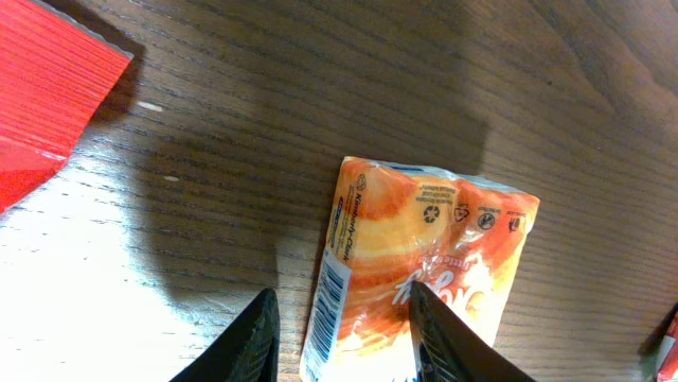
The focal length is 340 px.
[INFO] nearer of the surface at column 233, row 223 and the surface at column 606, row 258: the surface at column 233, row 223
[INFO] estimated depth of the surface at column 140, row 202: 0.085 m
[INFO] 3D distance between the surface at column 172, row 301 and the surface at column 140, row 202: 0.030 m
